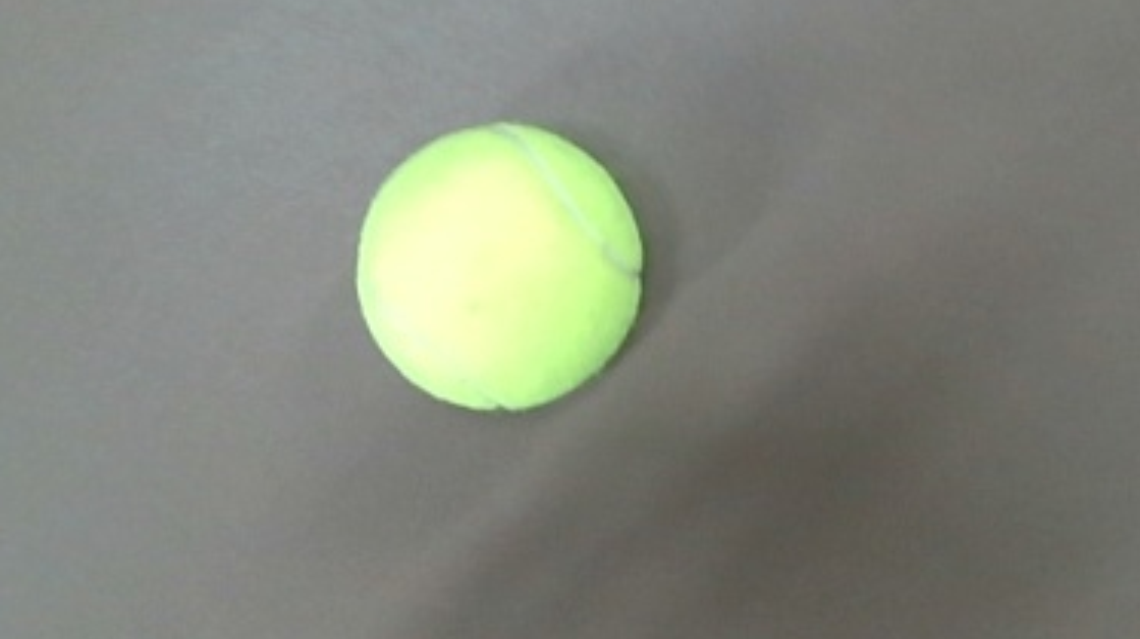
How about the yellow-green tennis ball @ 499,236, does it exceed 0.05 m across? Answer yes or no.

Yes.

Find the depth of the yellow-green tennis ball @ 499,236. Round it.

~0.25 m.

